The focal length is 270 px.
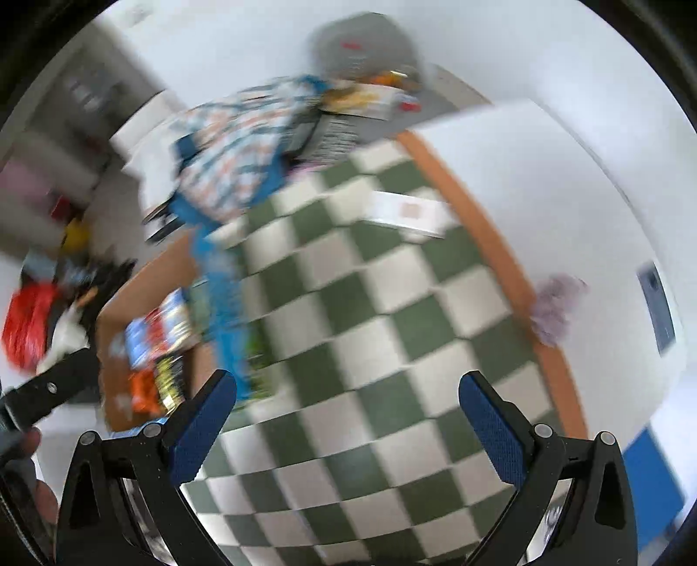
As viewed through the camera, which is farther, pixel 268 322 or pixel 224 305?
pixel 268 322

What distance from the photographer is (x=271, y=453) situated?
326 millimetres

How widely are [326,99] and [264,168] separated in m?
0.350

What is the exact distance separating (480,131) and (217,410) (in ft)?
1.702

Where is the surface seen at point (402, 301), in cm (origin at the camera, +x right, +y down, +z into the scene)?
(7.0, 0.9, 33.5)

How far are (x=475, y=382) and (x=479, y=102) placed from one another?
90.2cm

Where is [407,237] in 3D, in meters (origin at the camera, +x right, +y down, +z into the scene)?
(0.083, -0.078, 0.355)

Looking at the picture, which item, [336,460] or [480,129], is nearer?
[336,460]

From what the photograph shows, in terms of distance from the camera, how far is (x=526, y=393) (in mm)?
264

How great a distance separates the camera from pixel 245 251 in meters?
0.420

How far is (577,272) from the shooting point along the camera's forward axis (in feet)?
0.908

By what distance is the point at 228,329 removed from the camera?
1.019 ft

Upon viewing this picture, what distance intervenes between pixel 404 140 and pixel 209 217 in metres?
0.850

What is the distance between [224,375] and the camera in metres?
0.097

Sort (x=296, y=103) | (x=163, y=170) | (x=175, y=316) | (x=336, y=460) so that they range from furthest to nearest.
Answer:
(x=163, y=170), (x=296, y=103), (x=175, y=316), (x=336, y=460)

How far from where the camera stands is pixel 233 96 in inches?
30.42

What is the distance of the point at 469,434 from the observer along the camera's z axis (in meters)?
0.272

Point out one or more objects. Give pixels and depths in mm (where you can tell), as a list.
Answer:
- dark phone-like slab (658,305)
- purple cloth (553,309): 264 mm
